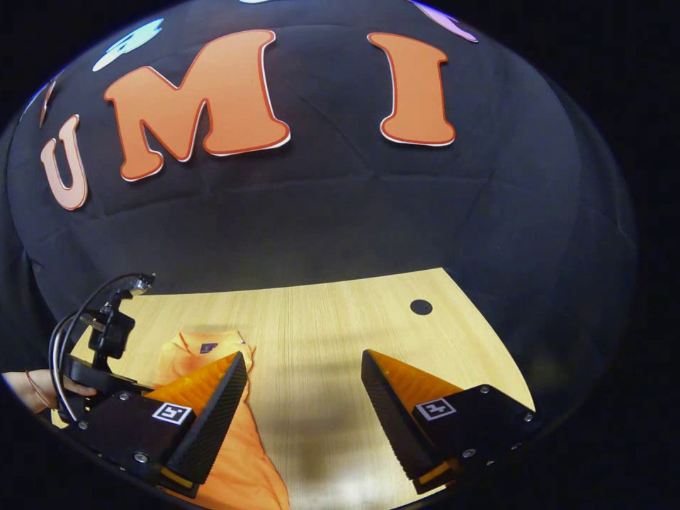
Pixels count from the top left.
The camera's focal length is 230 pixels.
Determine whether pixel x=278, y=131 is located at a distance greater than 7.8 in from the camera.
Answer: yes
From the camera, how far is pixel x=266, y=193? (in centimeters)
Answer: The distance from the camera to pixel x=266, y=193 is 41.1 cm.
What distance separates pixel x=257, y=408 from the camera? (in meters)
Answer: Pixel x=257, y=408 has a depth from the camera of 0.282 m.
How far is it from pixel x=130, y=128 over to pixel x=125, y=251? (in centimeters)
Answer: The 3D distance between pixel x=130, y=128 and pixel x=125, y=251 comes to 38.5 cm.
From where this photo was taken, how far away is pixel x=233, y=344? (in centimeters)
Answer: In this image, the depth of pixel x=233, y=344 is roughly 40.2 cm.
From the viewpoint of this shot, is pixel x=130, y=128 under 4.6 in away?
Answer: no
